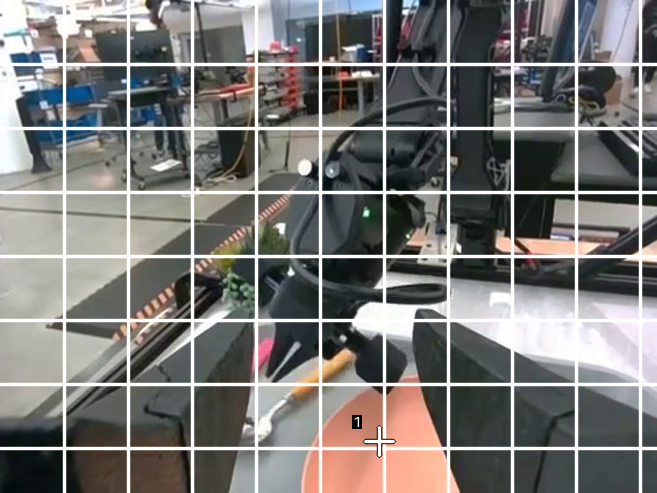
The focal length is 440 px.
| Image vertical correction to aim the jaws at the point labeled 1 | down |
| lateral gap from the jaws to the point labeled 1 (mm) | right 75 |
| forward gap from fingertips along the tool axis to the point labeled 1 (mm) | 254 |
